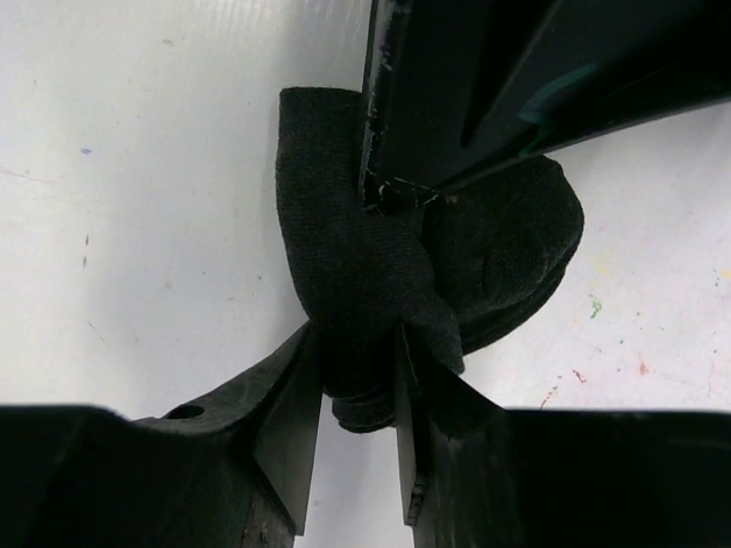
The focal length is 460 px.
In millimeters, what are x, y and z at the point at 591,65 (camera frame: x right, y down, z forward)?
(42, -39, 83)

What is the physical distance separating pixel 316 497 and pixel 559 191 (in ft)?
0.528

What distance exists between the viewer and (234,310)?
0.163 m

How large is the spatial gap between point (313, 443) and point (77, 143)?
114mm

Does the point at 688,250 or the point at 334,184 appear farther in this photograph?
the point at 688,250

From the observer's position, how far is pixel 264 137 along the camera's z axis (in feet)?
0.464

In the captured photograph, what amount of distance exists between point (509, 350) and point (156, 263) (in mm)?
133

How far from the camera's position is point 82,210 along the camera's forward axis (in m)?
0.146

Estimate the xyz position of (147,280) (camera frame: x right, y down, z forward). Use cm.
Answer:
(-7.5, 0.2, 15.7)

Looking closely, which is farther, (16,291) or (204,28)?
(16,291)

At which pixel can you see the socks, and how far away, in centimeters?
[354, 263], 12.3 centimeters

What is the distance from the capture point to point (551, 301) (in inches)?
6.73

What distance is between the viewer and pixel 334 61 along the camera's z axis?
0.441 feet

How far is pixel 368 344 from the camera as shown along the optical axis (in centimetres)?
13.3

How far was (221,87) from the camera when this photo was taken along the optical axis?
135 millimetres

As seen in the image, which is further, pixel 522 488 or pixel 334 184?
pixel 334 184

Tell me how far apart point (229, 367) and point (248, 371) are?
78 millimetres

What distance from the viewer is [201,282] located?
0.158 metres
